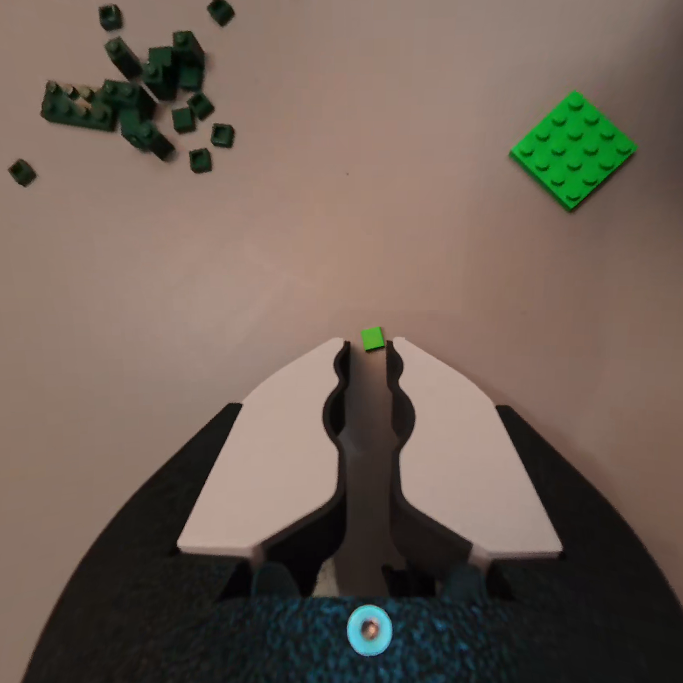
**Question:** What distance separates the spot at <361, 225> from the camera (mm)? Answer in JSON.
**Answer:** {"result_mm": 154}

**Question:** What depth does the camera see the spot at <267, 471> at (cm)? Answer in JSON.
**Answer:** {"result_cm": 7.6}

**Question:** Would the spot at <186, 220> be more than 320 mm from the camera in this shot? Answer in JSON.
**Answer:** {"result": false}

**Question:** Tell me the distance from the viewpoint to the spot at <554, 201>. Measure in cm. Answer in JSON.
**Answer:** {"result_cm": 14.3}

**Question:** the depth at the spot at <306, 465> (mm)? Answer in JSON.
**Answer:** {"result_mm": 77}

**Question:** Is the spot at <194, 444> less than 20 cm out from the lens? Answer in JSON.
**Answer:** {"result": true}

